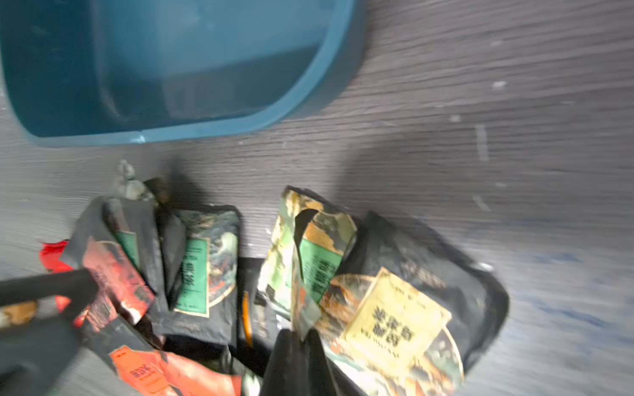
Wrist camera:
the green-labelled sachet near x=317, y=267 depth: 17cm
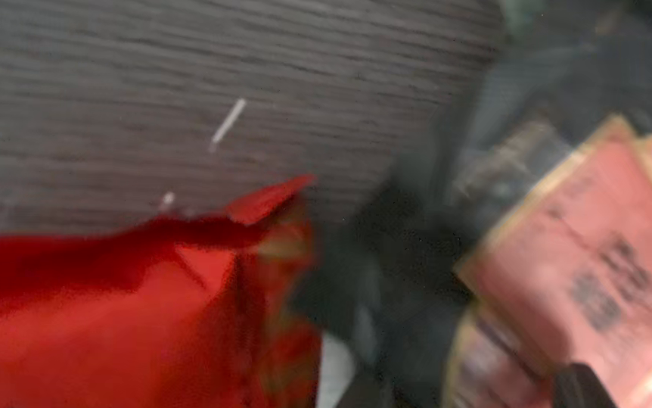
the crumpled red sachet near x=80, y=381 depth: 8cm
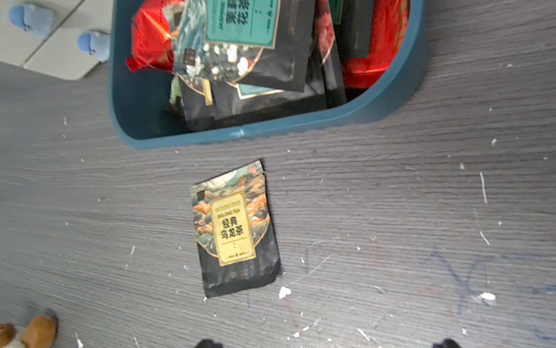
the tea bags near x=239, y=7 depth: 21cm
